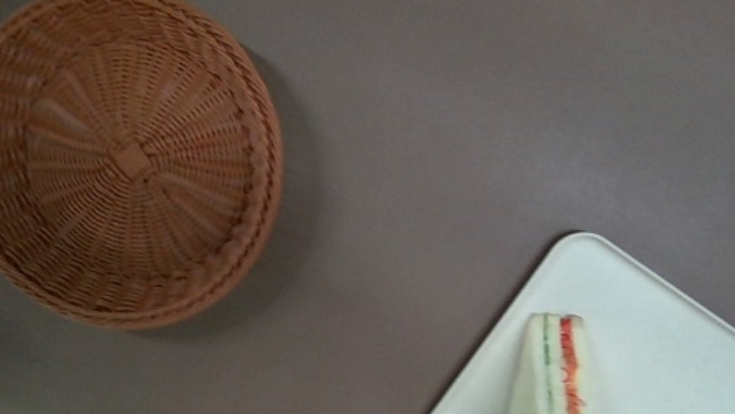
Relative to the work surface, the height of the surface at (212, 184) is 0.017 m.
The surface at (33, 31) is 0.043 m above the work surface.
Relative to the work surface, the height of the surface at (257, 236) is 0.053 m.
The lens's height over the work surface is 0.540 m.
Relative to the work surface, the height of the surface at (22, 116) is 0.017 m.
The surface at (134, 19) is 0.034 m above the work surface.
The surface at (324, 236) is 0.000 m above the work surface.
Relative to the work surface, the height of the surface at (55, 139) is 0.015 m.
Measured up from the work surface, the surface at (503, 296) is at 0.000 m.
